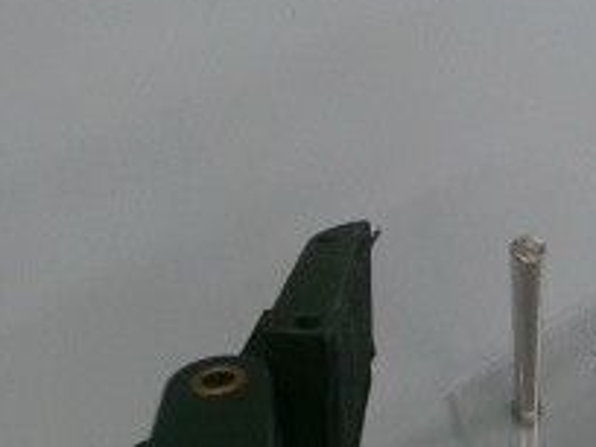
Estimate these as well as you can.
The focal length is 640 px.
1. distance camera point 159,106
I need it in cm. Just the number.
22
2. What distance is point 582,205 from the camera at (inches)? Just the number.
7
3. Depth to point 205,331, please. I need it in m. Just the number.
0.18
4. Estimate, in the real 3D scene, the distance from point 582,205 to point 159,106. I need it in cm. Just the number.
14
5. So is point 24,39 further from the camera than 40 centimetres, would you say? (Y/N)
N
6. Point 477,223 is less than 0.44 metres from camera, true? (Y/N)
Y
